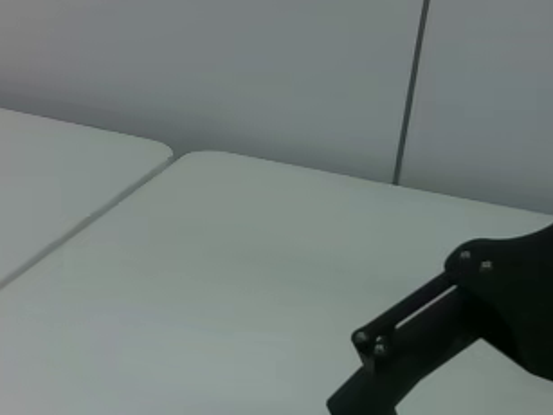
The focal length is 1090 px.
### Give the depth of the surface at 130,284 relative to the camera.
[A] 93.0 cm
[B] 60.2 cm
B

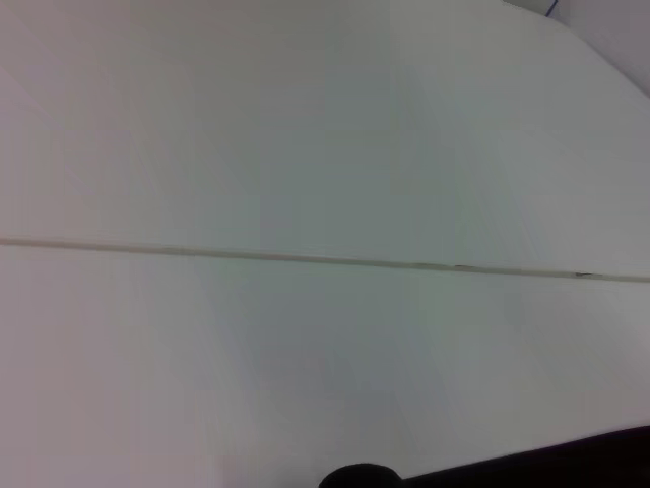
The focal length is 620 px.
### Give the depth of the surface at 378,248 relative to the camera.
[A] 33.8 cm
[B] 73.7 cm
A

